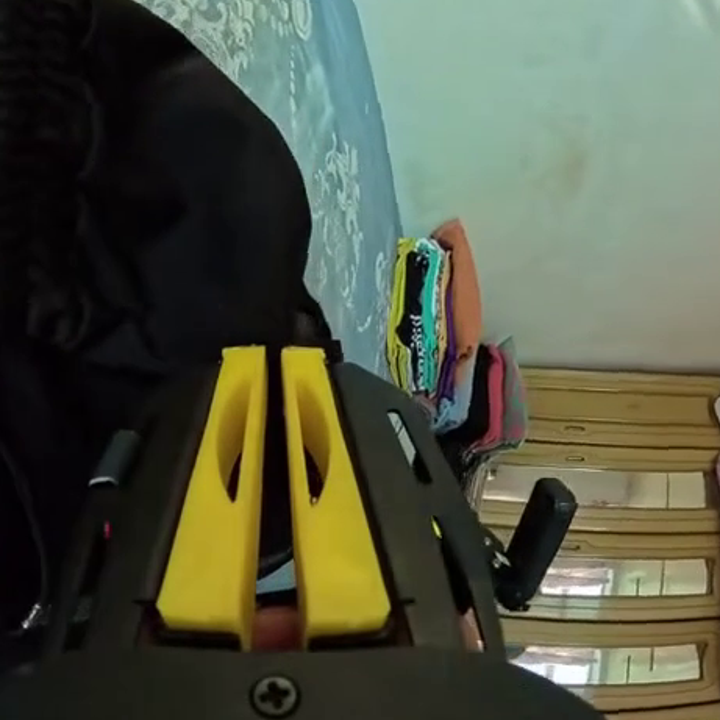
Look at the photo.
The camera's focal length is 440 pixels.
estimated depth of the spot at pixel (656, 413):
197.4 centimeters
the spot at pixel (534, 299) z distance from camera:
164.3 centimeters
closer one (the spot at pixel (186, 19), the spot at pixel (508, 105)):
The spot at pixel (186, 19)
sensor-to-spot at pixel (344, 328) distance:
76.1 centimeters
